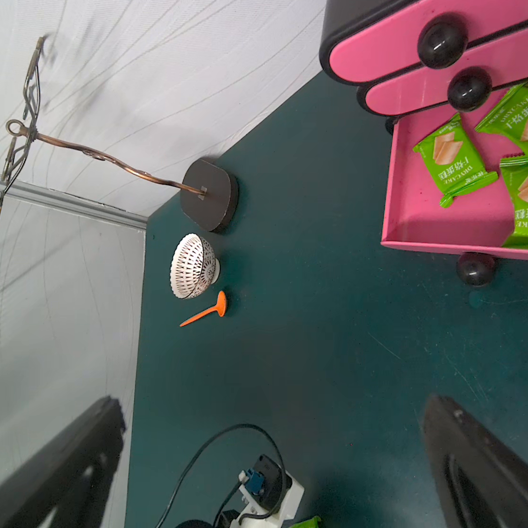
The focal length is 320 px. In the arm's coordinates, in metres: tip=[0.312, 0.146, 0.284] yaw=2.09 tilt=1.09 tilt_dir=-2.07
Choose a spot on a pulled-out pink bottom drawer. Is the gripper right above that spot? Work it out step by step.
Pulled-out pink bottom drawer: pixel (470, 226)
Spot straight below the gripper: (496, 396)
Gap right in the picture: about 0.013 m, after correcting for the viewing angle (in raw pixels, the point is left of the landing spot)
Gap up in the picture: about 0.142 m
Picture right, in the arm's axes = (cos(yaw), sin(yaw)) = (cos(2.09), sin(2.09)) = (-0.496, 0.868)
Picture up, in the arm's axes = (-sin(yaw), cos(yaw)) = (-0.868, -0.496)
Move = gap right * picture right + gap up * picture up = 0.013 * (-0.496, 0.868) + 0.142 * (-0.868, -0.496) = (-0.130, -0.059) m
Goal = tip + move = (0.312, 0.146) + (-0.130, -0.059) = (0.182, 0.087) m
Distance to move = sqrt((-0.130)^2 + (-0.059)^2) = 0.143 m
Lined up (within 0.02 m)? 0.143 >= 0.02, so no
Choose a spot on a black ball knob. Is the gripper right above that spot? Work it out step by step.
Black ball knob: pixel (470, 85)
Spot straight below the gripper: (496, 396)
Gap right in the picture: about 0.054 m, after correcting for the viewing angle (in raw pixels, the point is left of the landing spot)
Gap up in the picture: about 0.209 m
Picture right, in the arm's axes = (cos(yaw), sin(yaw)) = (cos(2.09), sin(2.09)) = (-0.496, 0.868)
Picture up, in the arm's axes = (-sin(yaw), cos(yaw)) = (-0.868, -0.496)
Move = gap right * picture right + gap up * picture up = 0.054 * (-0.496, 0.868) + 0.209 * (-0.868, -0.496) = (-0.208, -0.057) m
Goal = tip + move = (0.312, 0.146) + (-0.208, -0.057) = (0.104, 0.089) m
Distance to move = sqrt((-0.208)^2 + (-0.057)^2) = 0.216 m
Lined up (within 0.02 m)? 0.216 >= 0.02, so no
